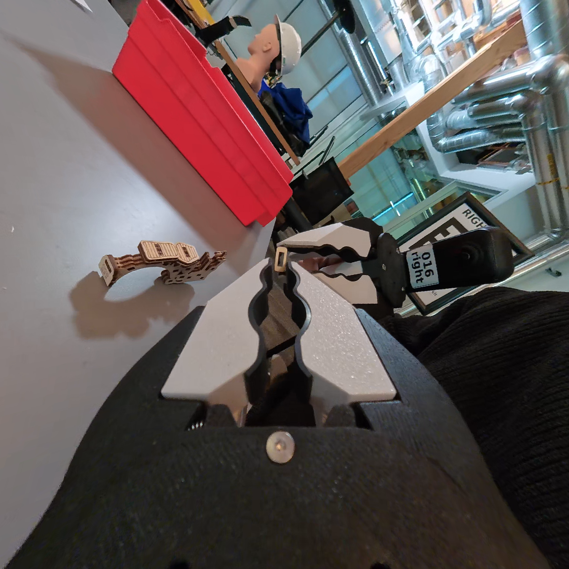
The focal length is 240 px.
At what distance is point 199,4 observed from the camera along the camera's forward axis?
296.0cm

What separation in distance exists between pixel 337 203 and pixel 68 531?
2750 millimetres

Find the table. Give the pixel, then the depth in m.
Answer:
[61, 154], 0.184 m

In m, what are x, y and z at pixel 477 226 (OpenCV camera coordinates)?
(0.561, -0.168, 0.693)

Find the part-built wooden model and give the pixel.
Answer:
(163, 265)

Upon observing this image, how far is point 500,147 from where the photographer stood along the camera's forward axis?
3.146 meters

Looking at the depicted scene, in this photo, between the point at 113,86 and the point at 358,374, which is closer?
the point at 358,374

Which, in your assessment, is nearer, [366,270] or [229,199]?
[366,270]

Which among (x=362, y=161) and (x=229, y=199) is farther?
(x=362, y=161)

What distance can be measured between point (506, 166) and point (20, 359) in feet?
13.450

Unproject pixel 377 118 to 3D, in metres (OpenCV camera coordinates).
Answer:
(1.930, -3.451, 4.960)

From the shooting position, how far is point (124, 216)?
0.203 meters

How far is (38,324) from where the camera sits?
119 mm

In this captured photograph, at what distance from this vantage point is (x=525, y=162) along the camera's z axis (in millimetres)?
2604

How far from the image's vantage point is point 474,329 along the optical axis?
0.946 ft

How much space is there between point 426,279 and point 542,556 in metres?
0.216

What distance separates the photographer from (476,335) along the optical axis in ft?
0.929

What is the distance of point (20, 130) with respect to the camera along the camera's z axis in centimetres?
16.7

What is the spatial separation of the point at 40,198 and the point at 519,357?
41.0 centimetres

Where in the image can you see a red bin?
(200, 113)
